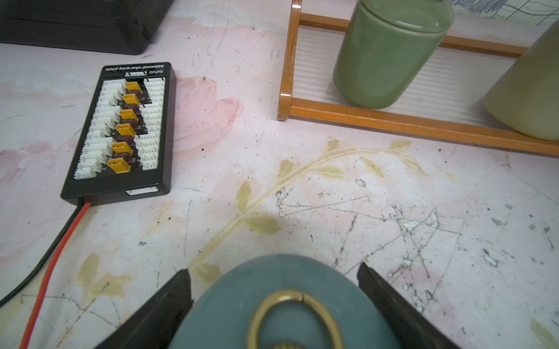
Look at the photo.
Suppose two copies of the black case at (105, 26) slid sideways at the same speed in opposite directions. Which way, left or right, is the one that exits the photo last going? right
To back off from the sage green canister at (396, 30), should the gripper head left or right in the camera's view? left
